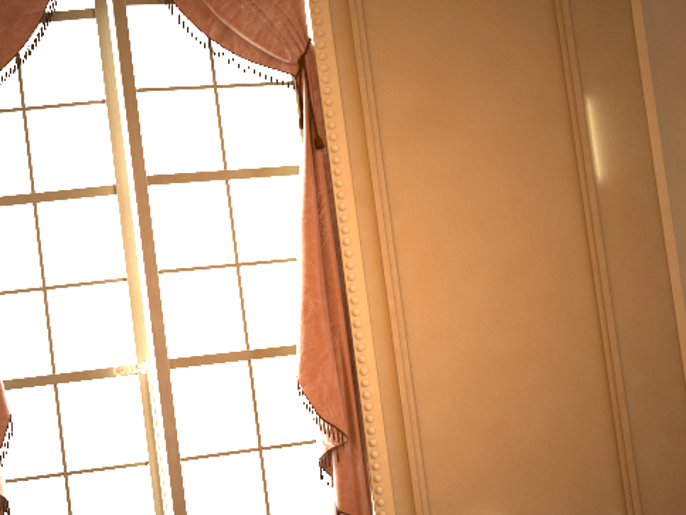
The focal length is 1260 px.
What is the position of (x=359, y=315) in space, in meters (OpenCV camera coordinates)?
(0.05, 0.19, 4.11)

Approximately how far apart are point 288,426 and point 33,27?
1.58m

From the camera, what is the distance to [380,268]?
13.5ft

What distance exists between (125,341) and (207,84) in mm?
926

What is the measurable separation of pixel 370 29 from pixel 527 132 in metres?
0.62

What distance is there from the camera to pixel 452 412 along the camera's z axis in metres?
4.06

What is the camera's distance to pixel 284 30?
423 cm

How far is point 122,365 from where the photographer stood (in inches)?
167

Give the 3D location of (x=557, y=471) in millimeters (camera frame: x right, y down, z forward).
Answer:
(679, 679, 3988)

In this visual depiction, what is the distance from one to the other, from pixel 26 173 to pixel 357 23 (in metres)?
1.23

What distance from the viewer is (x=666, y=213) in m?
3.96

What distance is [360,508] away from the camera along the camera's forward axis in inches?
157

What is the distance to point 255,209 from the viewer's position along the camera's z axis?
171 inches

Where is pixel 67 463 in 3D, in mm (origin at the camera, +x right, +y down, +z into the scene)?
(-928, 692, 4162)

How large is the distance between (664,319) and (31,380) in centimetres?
206

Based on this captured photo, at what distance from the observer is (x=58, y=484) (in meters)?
4.15

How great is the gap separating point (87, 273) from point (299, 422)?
0.89 m

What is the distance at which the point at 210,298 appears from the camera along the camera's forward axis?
4236 mm
